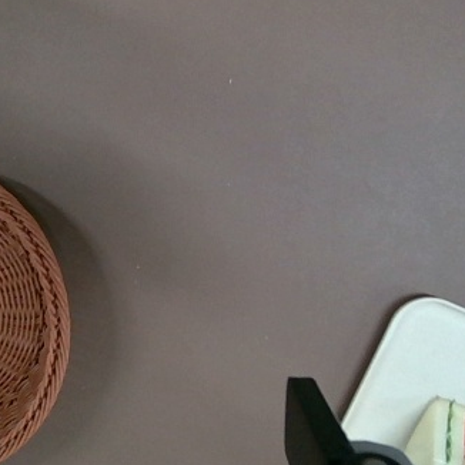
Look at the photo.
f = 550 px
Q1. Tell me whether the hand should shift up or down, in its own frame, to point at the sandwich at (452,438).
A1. down

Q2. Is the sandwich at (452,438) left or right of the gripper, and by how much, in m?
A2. 0.248 to the right

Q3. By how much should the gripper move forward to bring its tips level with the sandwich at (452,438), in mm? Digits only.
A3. 262

